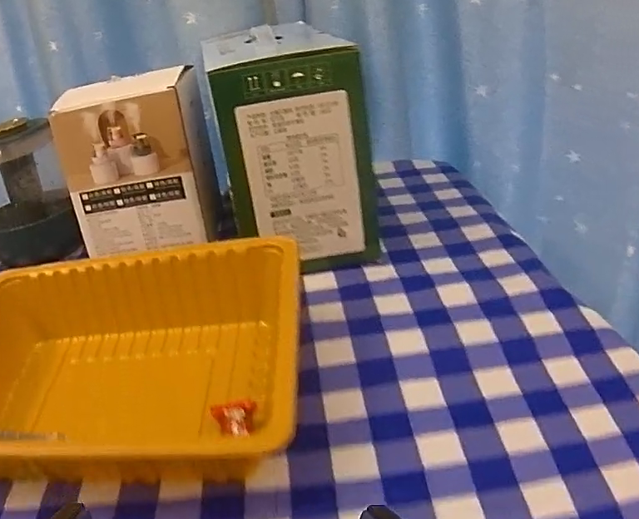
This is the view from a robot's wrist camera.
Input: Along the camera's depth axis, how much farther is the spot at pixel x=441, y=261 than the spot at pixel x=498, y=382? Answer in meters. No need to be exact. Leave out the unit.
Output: 0.15
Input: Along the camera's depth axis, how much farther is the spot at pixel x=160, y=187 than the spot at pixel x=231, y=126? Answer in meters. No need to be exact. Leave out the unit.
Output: 0.10
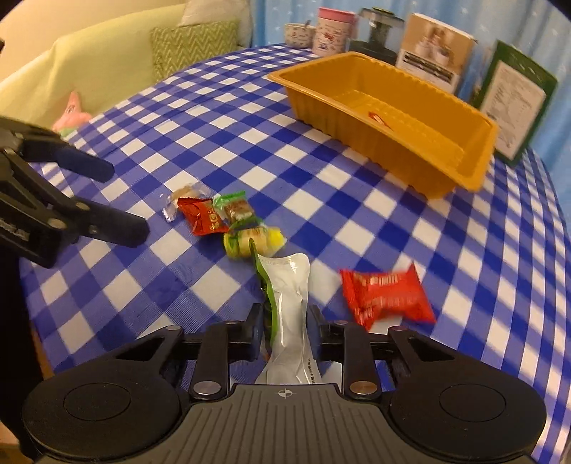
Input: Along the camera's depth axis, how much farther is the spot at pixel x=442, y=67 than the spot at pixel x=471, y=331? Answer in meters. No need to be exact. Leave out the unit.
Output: 0.18
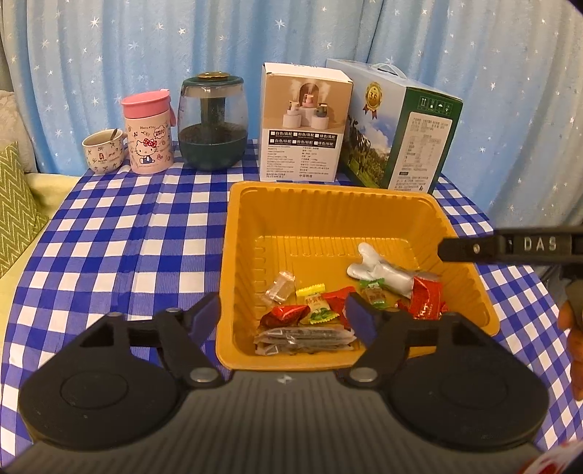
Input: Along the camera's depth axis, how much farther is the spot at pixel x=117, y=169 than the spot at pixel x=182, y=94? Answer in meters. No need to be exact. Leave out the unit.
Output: 0.06
